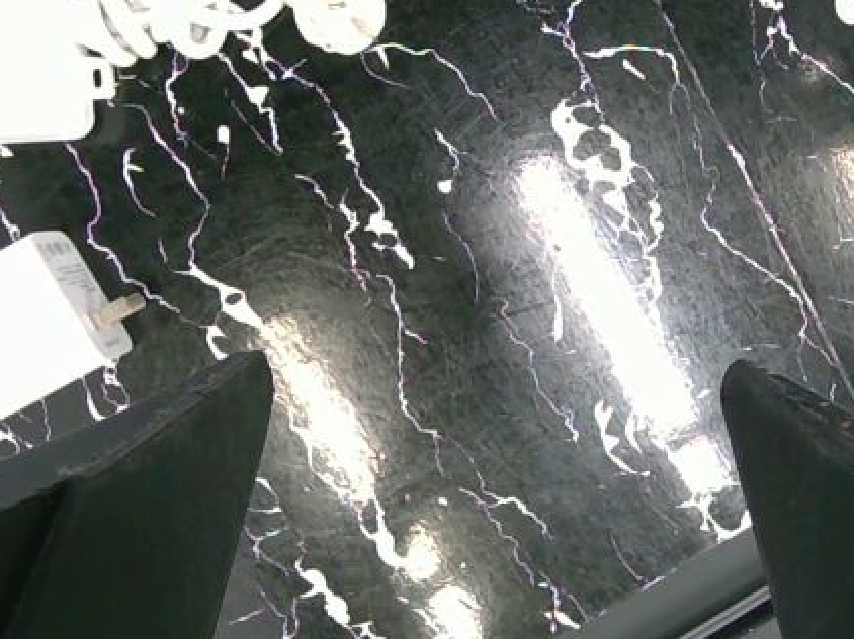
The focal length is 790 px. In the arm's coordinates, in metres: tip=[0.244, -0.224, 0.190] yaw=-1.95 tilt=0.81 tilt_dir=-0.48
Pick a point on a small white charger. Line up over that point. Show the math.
Small white charger: pixel (23, 324)
Where the gripper would land: (457, 294)
Error right in the image ≈ -0.158 m
Error up in the image ≈ -0.009 m
Image right, in the arm's axes = (cos(yaw), sin(yaw)) = (cos(-1.95), sin(-1.95)) = (-0.370, -0.929)
Image up, in the arm's axes = (-sin(yaw), cos(yaw)) = (0.929, -0.370)
Move = error right × image right + error up × image up = -0.158 × (-0.370, -0.929) + (-0.009) × (0.929, -0.370) = (0.050, 0.150) m
Target = tip + move = (0.244, -0.224) + (0.050, 0.150) = (0.294, -0.074) m
Distance to move = √(0.050² + 0.150²) = 0.158 m
Lined up before the move (within 0.02 m)? 0.158 ≥ 0.02, so no
